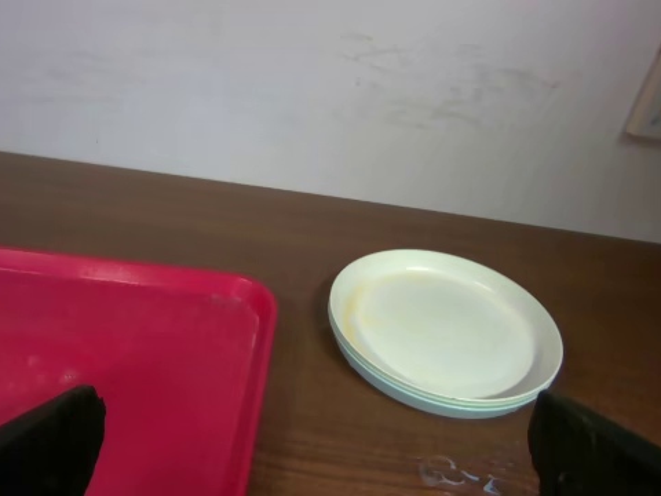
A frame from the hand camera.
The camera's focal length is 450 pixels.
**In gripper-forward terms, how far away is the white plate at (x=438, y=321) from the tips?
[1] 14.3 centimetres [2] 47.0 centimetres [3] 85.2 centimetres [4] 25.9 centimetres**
[4] 25.9 centimetres

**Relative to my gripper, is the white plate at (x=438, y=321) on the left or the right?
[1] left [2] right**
[2] right

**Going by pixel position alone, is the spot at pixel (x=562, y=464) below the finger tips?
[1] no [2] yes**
[2] yes

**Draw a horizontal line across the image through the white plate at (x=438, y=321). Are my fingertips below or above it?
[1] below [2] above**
[1] below

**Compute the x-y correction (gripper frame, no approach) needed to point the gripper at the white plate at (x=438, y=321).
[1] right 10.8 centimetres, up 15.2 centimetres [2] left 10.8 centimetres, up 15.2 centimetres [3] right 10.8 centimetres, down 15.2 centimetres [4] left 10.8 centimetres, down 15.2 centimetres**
[3] right 10.8 centimetres, down 15.2 centimetres

